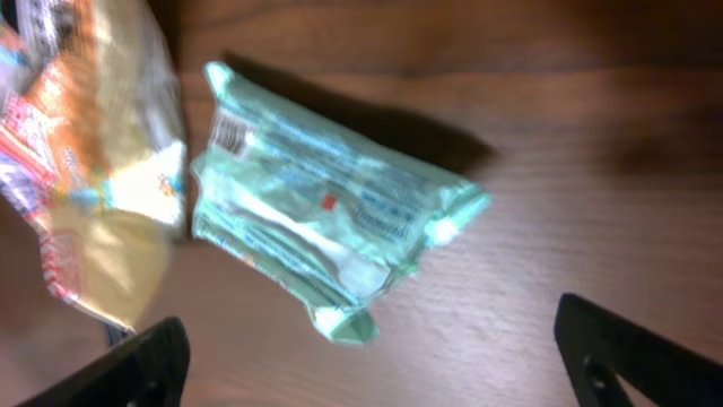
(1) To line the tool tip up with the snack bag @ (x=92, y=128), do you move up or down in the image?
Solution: up
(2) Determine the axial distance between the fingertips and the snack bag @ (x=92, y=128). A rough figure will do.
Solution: 3 inches
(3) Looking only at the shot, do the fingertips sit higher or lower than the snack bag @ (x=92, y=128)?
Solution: lower
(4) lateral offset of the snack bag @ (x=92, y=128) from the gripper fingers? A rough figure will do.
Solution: left by 4 inches
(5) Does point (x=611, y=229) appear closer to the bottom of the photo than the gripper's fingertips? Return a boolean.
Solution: false
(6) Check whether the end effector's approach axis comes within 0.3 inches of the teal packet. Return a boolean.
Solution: false
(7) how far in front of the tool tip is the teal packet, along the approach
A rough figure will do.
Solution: 2 inches
